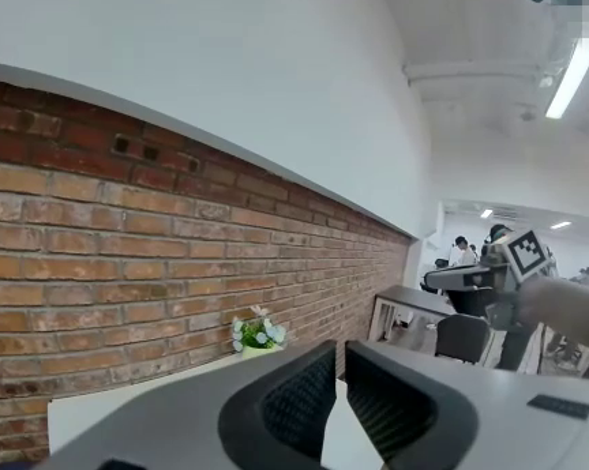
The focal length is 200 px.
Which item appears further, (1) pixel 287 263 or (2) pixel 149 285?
(1) pixel 287 263

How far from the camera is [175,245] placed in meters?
0.56

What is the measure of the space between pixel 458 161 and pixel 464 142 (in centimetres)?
32.6

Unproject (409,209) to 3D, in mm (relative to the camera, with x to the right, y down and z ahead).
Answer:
(1178, -281, 1903)

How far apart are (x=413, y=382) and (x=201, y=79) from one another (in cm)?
58.2

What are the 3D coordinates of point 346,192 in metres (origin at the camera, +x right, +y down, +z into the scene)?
(0.239, -0.198, 0.920)

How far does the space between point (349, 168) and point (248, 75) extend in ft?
1.92

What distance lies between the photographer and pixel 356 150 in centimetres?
93.3

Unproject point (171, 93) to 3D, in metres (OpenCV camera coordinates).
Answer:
(-0.261, -0.286, 0.359)

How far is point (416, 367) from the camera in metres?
0.07

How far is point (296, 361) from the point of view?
8.7cm

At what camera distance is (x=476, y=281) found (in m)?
0.23

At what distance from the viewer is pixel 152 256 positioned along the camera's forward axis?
1.680 feet

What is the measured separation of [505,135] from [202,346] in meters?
4.04

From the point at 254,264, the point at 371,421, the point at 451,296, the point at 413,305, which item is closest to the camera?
the point at 371,421

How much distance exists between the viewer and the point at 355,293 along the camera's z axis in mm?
1507

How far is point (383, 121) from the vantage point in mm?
1149

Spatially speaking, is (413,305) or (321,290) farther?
(413,305)

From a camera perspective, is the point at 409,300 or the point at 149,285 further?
the point at 409,300

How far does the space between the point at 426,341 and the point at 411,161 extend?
7.906 feet

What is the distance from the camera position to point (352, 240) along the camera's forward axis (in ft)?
4.39

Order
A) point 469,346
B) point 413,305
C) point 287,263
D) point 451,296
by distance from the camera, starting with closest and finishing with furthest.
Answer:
point 451,296 < point 287,263 < point 469,346 < point 413,305

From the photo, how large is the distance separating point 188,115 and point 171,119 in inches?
1.49
